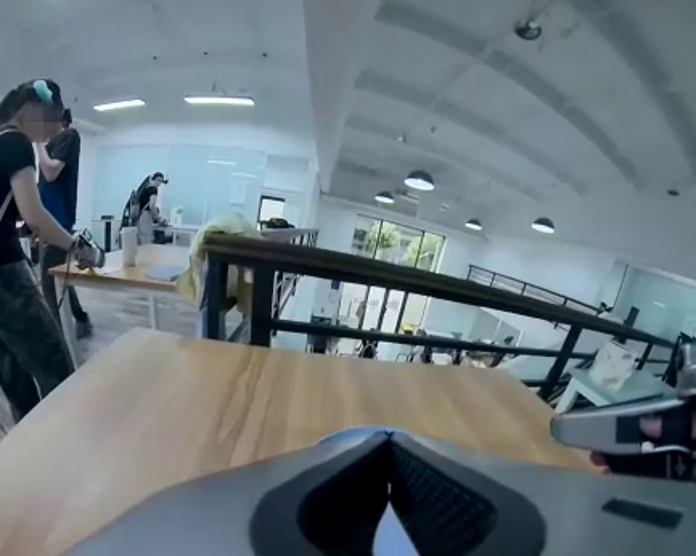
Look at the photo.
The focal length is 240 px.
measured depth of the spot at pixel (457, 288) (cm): 72.8
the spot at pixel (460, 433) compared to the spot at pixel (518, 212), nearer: spot at pixel (460, 433)
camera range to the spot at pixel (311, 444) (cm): 32.8
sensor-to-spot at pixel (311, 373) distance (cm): 52.7
